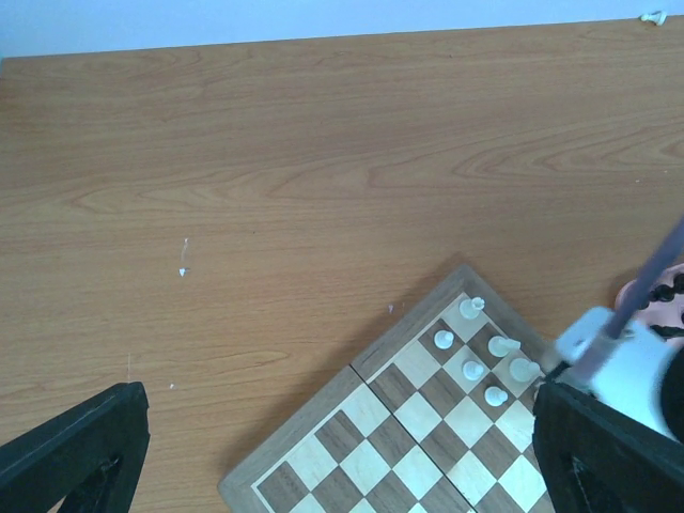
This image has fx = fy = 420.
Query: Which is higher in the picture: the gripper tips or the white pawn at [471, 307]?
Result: In the picture, the white pawn at [471, 307] appears higher than the gripper tips.
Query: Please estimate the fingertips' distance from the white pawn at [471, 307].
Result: That's about 29.6 cm.
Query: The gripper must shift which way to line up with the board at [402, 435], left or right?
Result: My answer: right.
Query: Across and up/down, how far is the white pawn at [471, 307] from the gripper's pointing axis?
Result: Move the gripper 11.5 cm right and 12.1 cm down.
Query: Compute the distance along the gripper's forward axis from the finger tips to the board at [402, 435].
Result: 17.6 cm or so.
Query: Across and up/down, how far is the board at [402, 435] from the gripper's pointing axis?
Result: To line the gripper up with the board at [402, 435] in its own frame, it should move 5.1 cm right and 20.2 cm down.
